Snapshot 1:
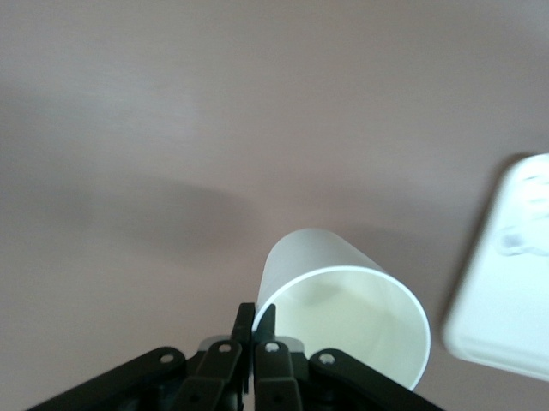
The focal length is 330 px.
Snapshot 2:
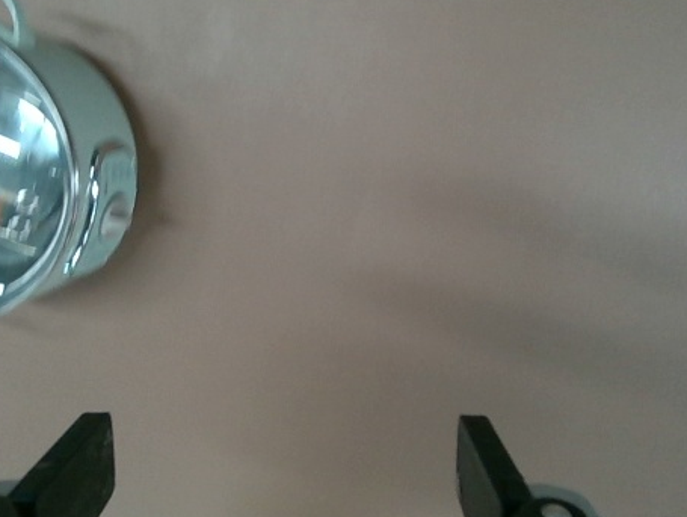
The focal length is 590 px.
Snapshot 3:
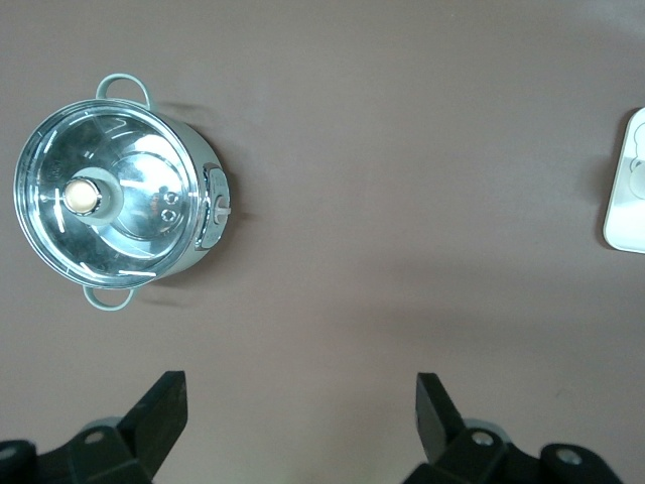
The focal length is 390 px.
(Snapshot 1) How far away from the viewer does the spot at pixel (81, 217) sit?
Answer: 324 millimeters
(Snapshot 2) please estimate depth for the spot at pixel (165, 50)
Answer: 540 millimeters
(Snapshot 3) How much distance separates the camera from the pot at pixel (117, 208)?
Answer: 468 millimeters
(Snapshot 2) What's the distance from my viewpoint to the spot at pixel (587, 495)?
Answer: 631 millimeters
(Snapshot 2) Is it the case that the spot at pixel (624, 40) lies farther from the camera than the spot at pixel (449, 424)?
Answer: nope
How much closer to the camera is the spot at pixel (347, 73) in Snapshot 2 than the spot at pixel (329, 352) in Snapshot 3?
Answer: 112 millimeters
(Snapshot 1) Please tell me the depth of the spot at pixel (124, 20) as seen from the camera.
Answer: 295 millimeters
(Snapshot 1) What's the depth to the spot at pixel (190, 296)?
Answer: 341 millimeters
